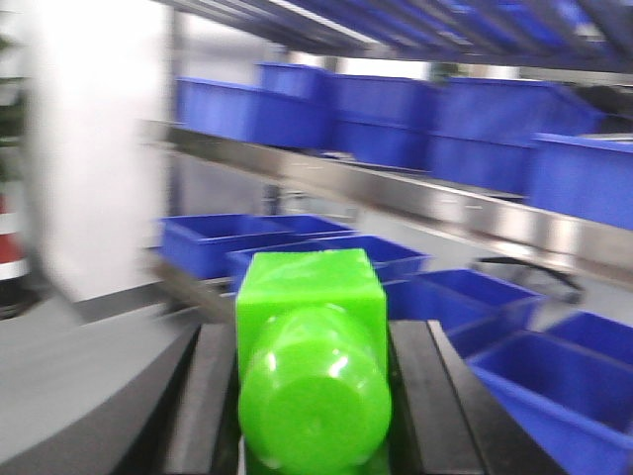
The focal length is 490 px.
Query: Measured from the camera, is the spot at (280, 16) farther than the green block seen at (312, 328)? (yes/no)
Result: Yes
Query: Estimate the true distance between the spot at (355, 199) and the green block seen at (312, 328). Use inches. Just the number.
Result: 47.0
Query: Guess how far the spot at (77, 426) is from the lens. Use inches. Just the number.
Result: 3.0
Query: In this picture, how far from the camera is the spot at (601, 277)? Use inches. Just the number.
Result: 35.6
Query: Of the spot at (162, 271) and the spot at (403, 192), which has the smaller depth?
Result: spot at (403, 192)
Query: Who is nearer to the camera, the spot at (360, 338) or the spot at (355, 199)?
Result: spot at (360, 338)
